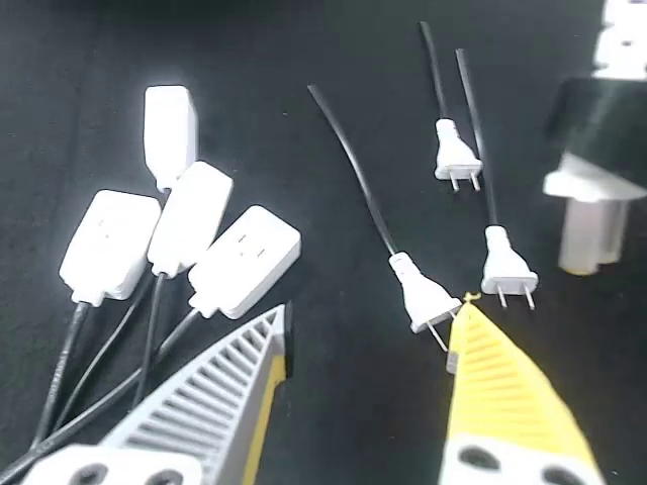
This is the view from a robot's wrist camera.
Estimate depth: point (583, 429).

201 millimeters

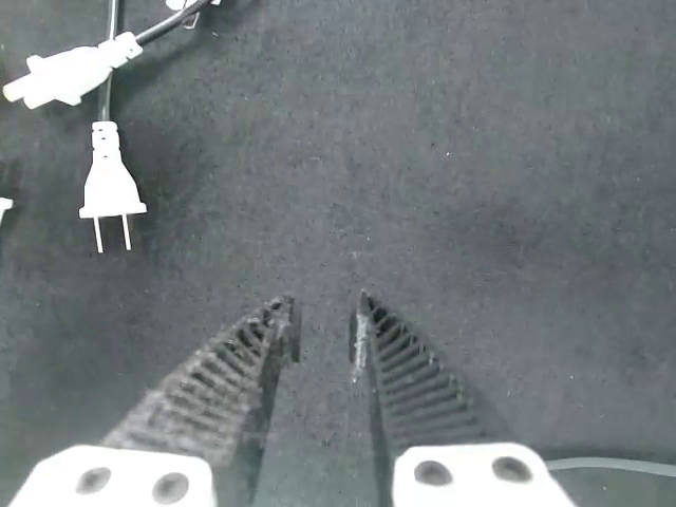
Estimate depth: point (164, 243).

203 millimeters

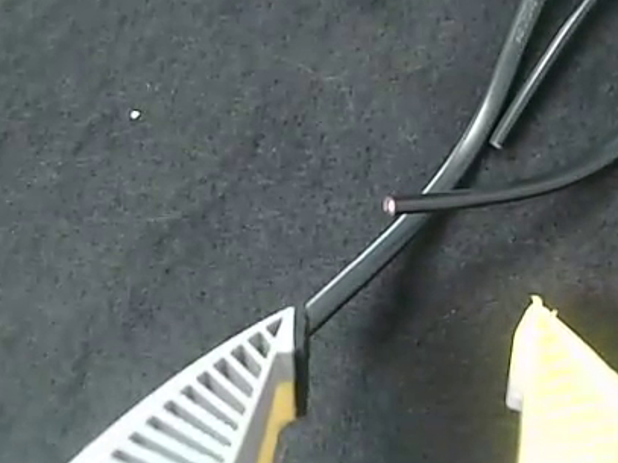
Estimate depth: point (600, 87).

136 millimeters

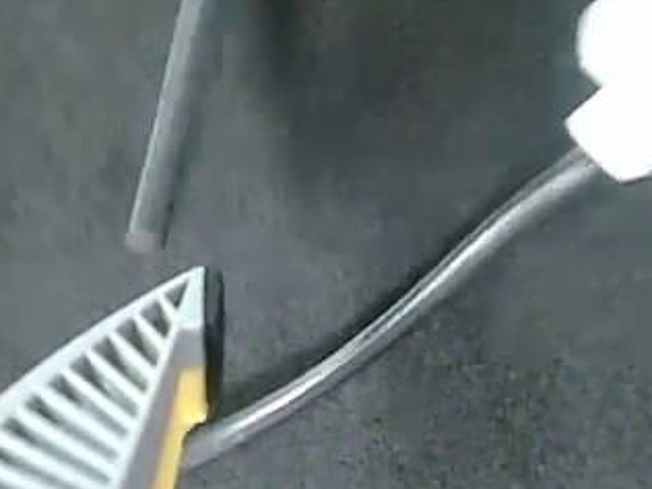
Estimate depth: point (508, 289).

155 millimeters

